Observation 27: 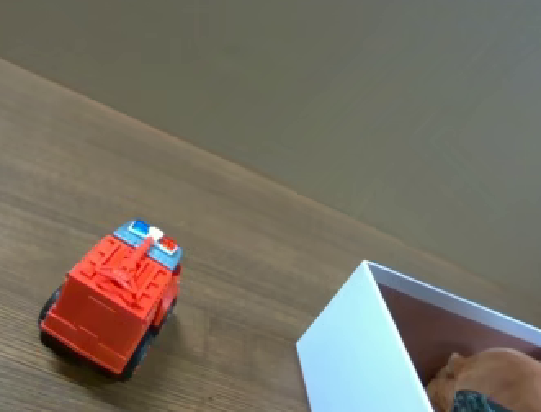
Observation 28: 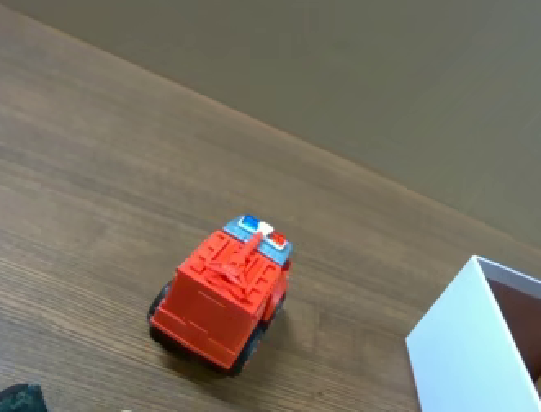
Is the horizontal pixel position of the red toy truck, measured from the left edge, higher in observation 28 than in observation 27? yes
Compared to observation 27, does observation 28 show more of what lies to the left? yes
